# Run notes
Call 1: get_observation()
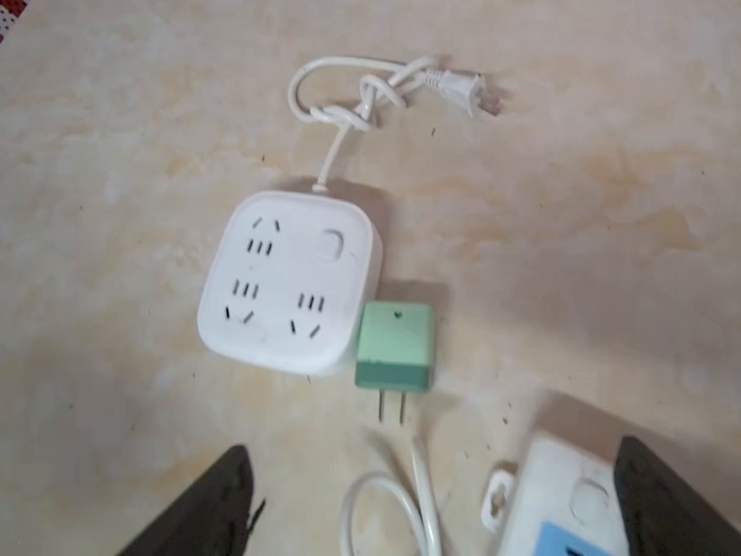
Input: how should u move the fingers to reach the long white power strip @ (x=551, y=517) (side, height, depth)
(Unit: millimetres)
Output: right 57 mm / down 104 mm / forward 50 mm
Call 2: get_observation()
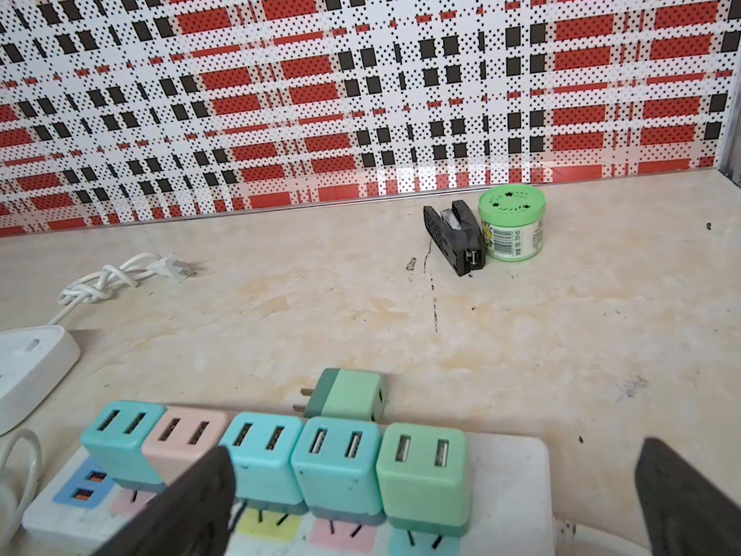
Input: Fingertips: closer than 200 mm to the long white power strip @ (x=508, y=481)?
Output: yes
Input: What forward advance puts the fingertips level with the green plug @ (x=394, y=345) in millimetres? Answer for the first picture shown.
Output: about 113 mm
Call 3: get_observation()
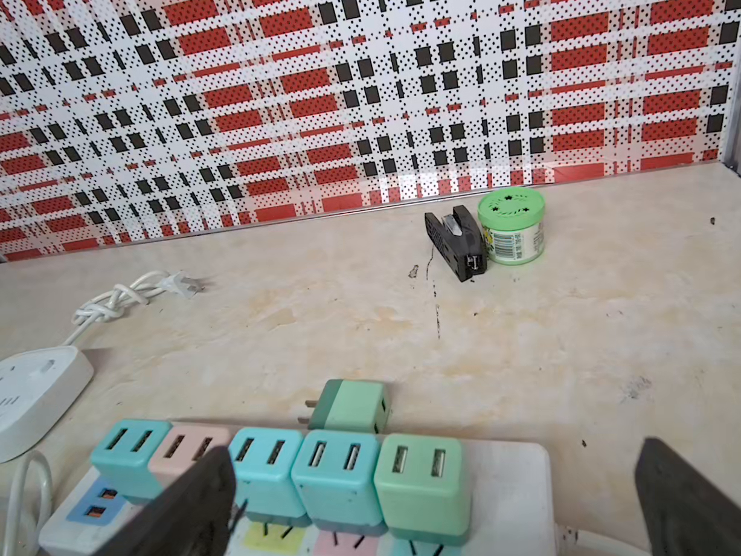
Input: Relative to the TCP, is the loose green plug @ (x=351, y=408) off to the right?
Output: no
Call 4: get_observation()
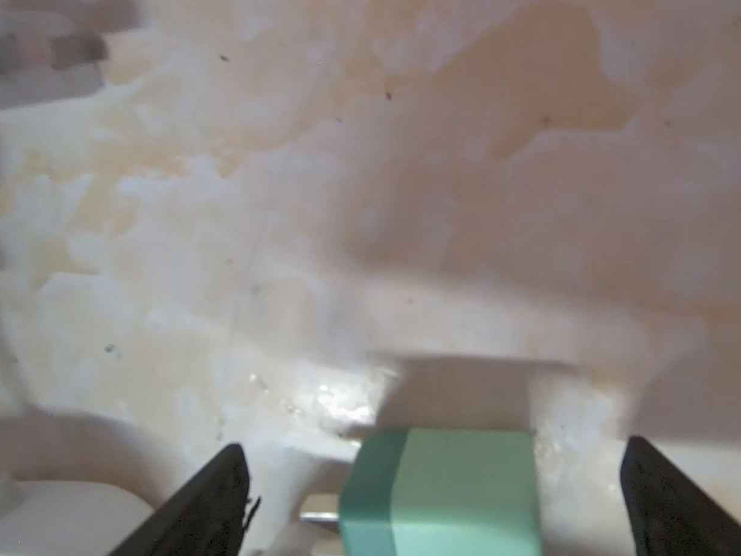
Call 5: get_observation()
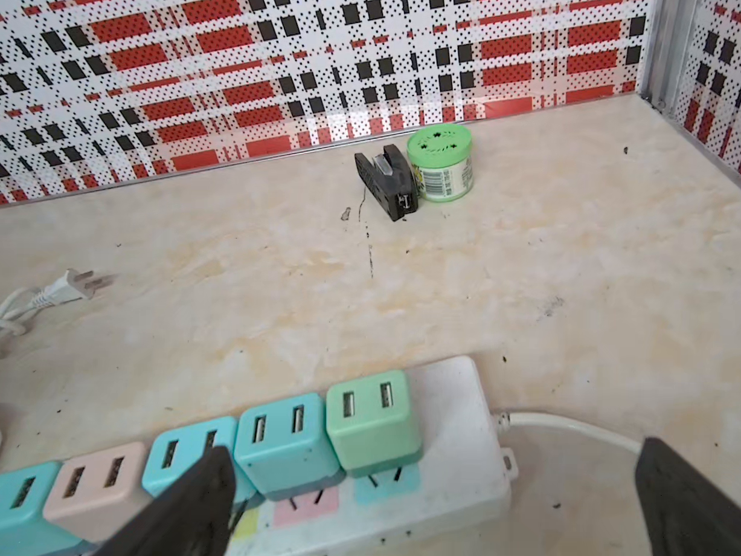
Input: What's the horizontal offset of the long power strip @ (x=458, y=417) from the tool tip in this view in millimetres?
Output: right 18 mm
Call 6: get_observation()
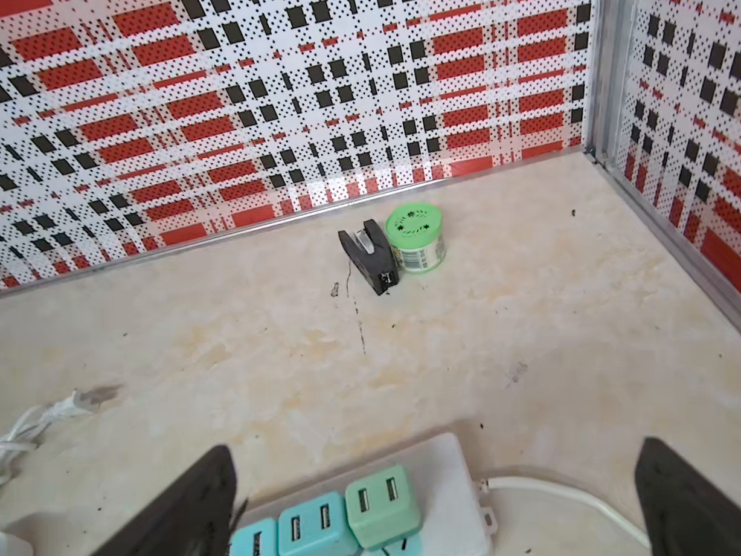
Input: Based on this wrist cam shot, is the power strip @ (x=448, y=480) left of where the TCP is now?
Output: no
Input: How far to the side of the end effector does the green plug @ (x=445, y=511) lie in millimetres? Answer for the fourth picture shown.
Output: right 5 mm
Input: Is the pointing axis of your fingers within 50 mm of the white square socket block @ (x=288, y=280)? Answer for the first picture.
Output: no
